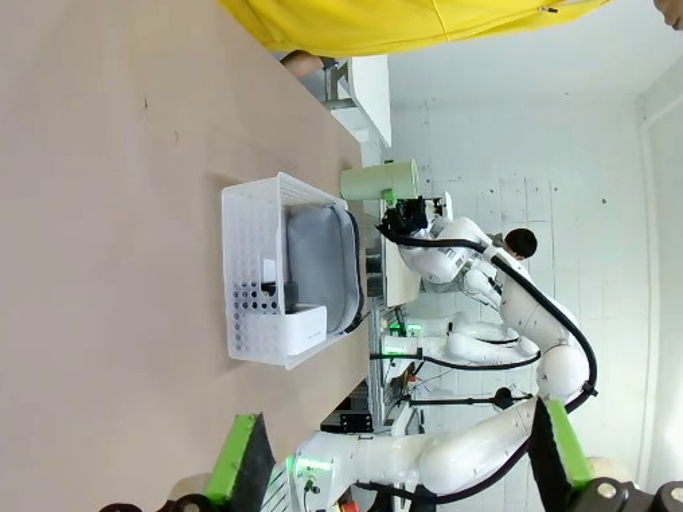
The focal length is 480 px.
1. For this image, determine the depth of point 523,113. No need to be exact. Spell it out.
three hundred ninety centimetres
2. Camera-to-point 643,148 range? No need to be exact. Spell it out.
three hundred forty-eight centimetres
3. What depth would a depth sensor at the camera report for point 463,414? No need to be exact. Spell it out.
three hundred seventy-one centimetres
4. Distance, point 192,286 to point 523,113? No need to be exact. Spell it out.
four hundred four centimetres
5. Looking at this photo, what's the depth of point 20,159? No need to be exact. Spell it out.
twenty-seven centimetres
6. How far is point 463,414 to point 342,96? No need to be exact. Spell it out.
two hundred ninety-nine centimetres
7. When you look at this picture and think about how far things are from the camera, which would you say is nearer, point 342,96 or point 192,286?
point 192,286
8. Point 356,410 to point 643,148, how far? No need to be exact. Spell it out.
three hundred nineteen centimetres
